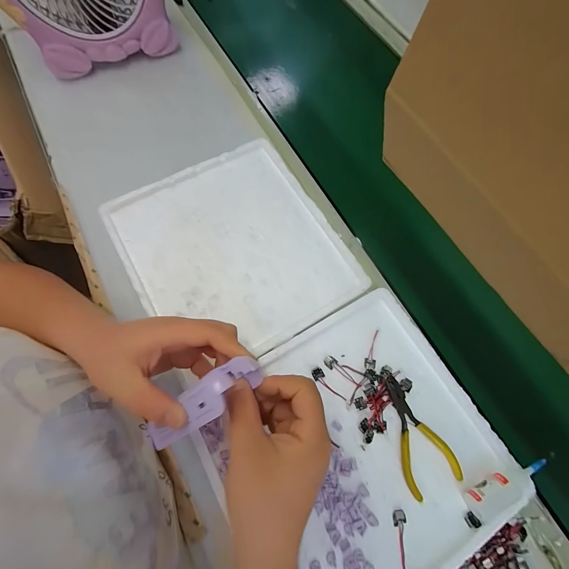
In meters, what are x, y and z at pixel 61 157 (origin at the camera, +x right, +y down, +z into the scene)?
(-0.348, -0.198, 0.444)

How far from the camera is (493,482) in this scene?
275mm

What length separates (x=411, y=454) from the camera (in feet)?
0.952

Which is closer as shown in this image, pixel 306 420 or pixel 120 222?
pixel 306 420

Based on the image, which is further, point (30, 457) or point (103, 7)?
point (103, 7)

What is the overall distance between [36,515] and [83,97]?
0.565m

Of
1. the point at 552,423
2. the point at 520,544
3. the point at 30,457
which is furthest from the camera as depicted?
the point at 552,423

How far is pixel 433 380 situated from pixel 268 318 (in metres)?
0.198

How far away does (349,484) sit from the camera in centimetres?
28.2

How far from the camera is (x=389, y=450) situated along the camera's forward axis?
29.3cm

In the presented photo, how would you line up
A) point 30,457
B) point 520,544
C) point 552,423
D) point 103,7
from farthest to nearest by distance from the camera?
point 103,7 → point 552,423 → point 520,544 → point 30,457

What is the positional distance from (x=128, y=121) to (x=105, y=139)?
4.8cm

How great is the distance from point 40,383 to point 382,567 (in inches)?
13.02

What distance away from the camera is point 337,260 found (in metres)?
0.367

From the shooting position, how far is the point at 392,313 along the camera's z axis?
0.344m

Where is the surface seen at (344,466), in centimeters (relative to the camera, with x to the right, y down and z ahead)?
(6.0, 18.2, 28.5)

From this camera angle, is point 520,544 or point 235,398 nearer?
point 235,398

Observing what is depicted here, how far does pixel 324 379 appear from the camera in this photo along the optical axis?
1.045 ft

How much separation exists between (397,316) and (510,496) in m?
0.194

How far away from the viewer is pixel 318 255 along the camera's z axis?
0.371 metres

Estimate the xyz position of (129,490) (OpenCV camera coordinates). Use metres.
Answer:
(-0.112, 0.149, 0.206)

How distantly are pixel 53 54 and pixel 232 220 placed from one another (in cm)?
40.5

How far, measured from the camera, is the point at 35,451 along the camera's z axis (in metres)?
0.185
